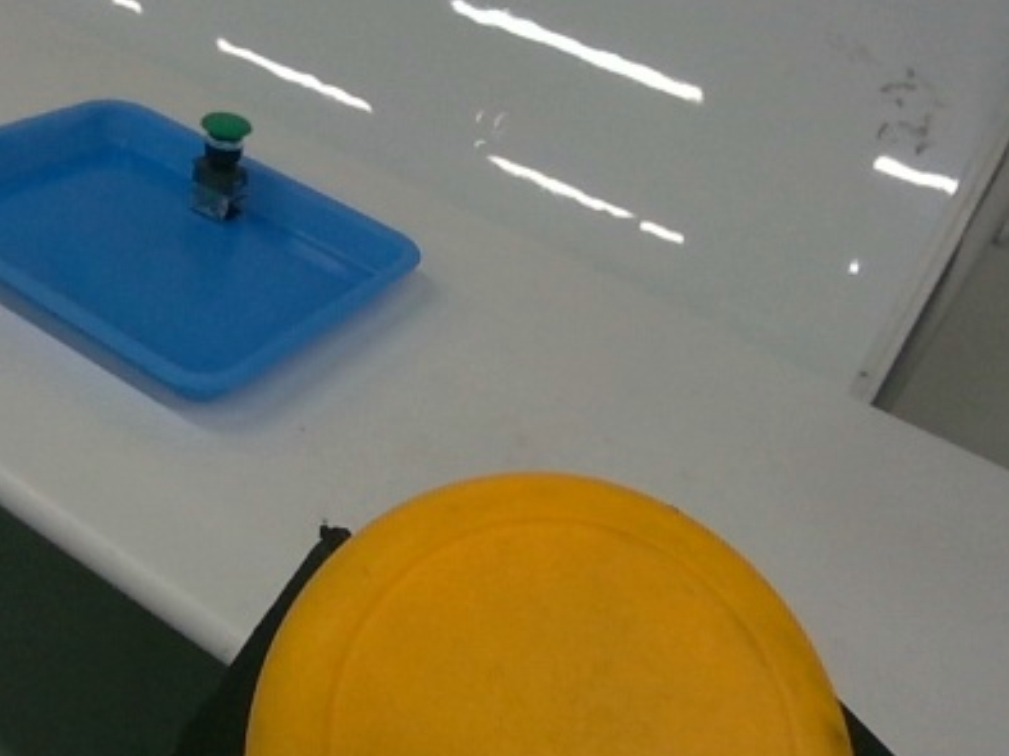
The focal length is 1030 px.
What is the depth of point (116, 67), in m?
0.992
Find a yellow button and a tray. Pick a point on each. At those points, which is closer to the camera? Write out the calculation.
Yellow button: pixel (544, 713), depth ≈ 6.7 cm
Tray: pixel (60, 206), depth ≈ 75.8 cm
Compare the depths: 6.7 < 75.8
Answer: yellow button
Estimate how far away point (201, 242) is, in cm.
76.0
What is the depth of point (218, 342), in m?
0.665
